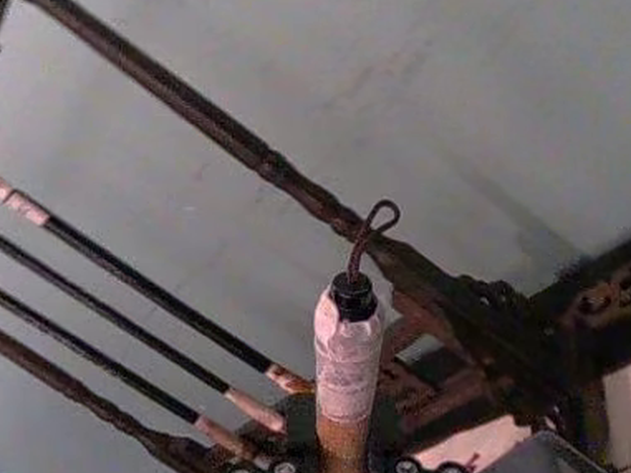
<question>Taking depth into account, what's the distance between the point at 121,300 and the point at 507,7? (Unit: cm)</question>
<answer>40.3 cm</answer>
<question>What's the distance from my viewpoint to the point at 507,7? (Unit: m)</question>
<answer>0.318 m</answer>
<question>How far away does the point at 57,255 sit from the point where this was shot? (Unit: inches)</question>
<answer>21.7 in</answer>
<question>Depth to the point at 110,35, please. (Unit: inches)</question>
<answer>10.1 in</answer>
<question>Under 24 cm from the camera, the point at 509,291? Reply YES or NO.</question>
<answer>NO</answer>
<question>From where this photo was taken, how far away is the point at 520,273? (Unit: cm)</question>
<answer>43.5 cm</answer>
